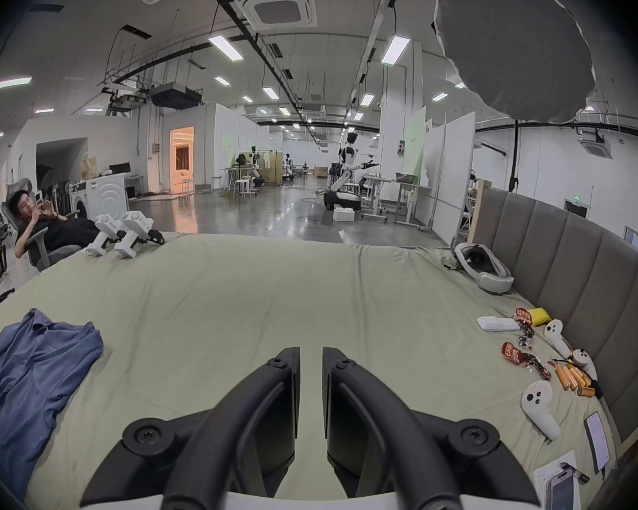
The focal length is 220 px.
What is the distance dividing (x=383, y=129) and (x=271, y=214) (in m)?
3.918

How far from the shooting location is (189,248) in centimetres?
75.2

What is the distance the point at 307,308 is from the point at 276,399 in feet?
1.383

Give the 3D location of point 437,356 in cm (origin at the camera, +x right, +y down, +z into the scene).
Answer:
(23.5, 19.8, 35.6)

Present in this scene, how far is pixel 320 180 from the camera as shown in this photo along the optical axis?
650.0cm

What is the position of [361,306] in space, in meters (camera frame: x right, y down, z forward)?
(0.102, 0.124, 0.505)

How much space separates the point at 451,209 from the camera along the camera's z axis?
8.157 ft

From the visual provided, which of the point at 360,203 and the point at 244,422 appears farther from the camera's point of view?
the point at 360,203

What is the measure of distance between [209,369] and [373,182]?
4.201 m

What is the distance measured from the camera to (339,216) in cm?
337.9

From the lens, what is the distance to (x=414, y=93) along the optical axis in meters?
4.484

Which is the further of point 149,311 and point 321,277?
point 321,277

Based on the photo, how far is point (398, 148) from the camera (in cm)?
507.7

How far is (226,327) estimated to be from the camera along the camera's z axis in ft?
1.290

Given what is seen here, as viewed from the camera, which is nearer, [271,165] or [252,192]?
[252,192]

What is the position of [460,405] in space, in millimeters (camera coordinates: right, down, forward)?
(237, 244, 248)

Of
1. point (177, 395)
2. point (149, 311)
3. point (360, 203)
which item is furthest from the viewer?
point (360, 203)

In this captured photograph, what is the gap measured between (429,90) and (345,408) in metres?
7.689

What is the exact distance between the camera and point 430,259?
0.826m

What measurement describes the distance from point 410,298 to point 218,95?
8.181 metres

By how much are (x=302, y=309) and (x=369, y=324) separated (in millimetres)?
152

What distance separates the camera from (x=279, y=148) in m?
6.393

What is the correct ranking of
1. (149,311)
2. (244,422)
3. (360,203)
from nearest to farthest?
(244,422)
(149,311)
(360,203)
